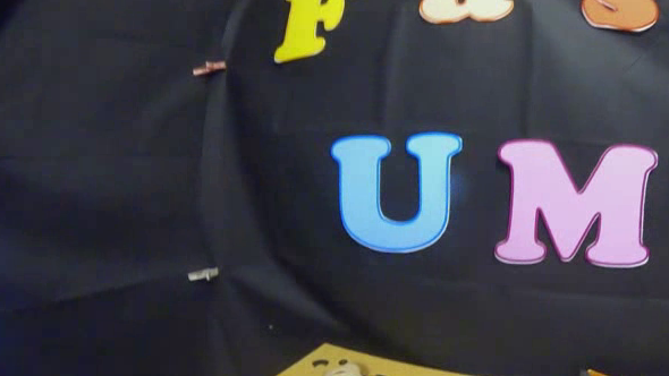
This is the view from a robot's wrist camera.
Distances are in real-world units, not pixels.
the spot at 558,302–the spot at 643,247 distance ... 25 cm
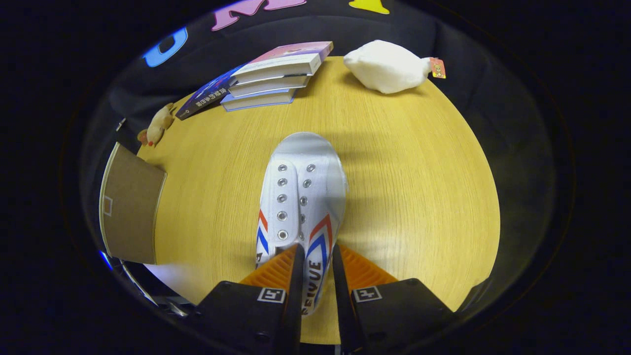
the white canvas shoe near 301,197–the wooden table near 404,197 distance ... 12 cm
